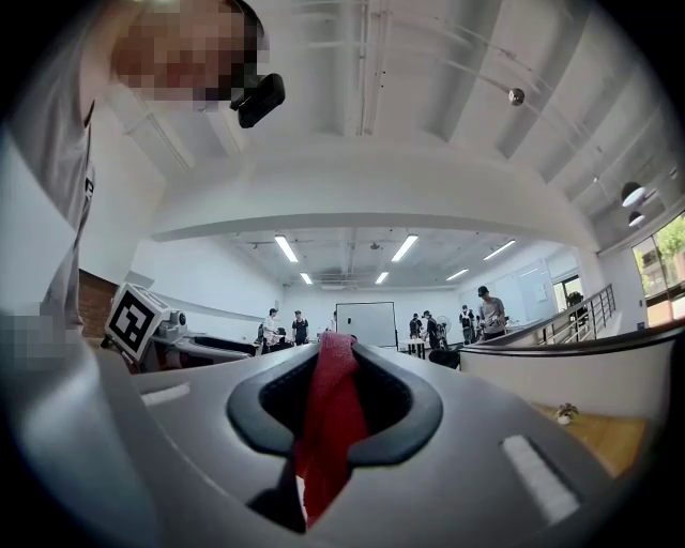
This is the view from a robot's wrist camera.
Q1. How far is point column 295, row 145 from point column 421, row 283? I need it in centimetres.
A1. 554.5 cm

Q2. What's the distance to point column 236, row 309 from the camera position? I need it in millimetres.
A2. 3602 mm

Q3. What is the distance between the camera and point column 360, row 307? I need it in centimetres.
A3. 328.9 cm

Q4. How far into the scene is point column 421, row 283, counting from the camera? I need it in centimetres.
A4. 550.9 cm

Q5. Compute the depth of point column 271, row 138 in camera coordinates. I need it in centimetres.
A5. 176.7 cm

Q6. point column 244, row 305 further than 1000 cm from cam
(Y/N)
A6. N

